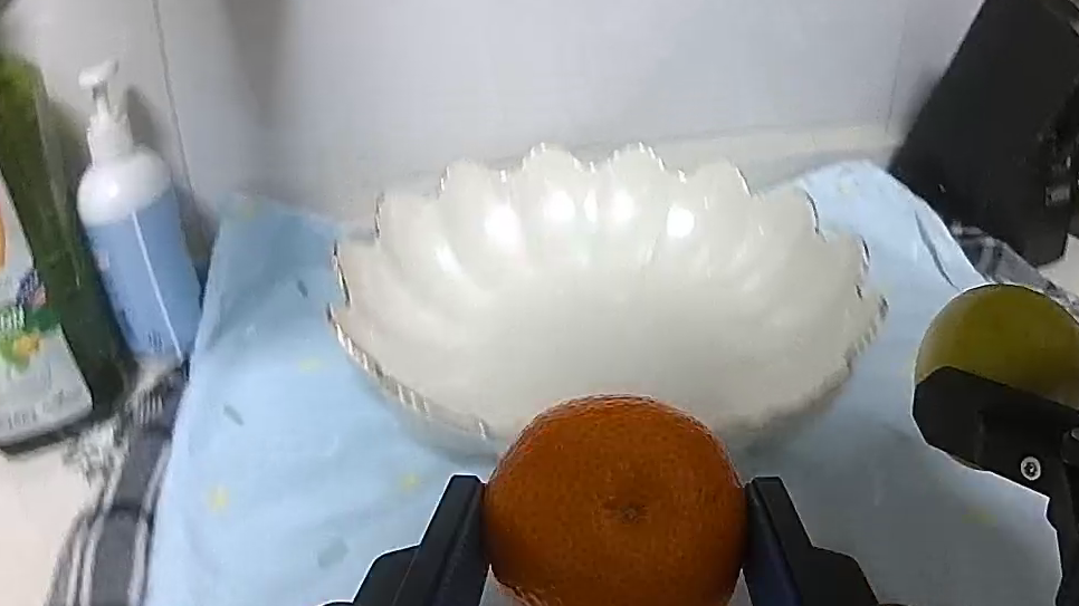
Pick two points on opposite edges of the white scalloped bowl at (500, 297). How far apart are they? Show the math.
True span ≈ 27.0 cm
Edges: (345, 298), (880, 296)
Span in the image = √((880 − 345)² + (298 − 296)²) = 535 px
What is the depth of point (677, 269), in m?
0.440
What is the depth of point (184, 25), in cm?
31.7
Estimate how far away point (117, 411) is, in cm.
32.0
